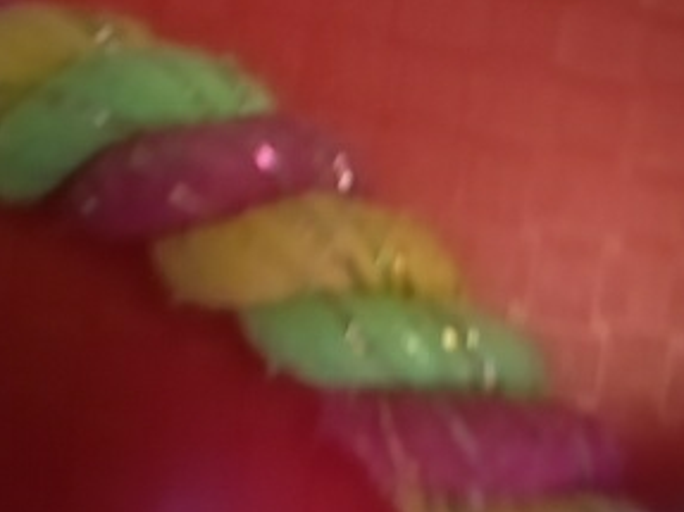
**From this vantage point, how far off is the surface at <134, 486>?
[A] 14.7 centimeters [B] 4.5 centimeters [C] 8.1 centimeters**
[C] 8.1 centimeters

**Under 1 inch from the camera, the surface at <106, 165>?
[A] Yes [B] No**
[B] No

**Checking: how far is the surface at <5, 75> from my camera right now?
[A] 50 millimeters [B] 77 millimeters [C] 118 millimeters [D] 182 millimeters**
[B] 77 millimeters

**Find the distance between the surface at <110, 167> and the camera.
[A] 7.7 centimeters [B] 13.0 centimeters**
[A] 7.7 centimeters

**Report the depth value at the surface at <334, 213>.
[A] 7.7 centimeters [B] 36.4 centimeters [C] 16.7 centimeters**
[A] 7.7 centimeters

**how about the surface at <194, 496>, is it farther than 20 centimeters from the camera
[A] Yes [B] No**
[B] No

